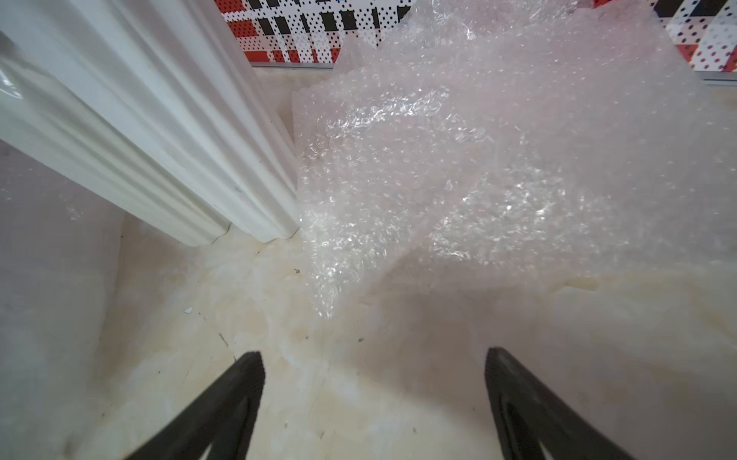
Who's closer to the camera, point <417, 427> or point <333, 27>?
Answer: Point <417, 427>.
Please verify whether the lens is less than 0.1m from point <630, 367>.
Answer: No.
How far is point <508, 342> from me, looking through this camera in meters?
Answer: 0.167m.
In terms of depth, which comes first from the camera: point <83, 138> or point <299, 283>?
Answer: Point <83, 138>.
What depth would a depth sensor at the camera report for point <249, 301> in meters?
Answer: 0.219m.
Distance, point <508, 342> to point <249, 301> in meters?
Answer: 0.199m.
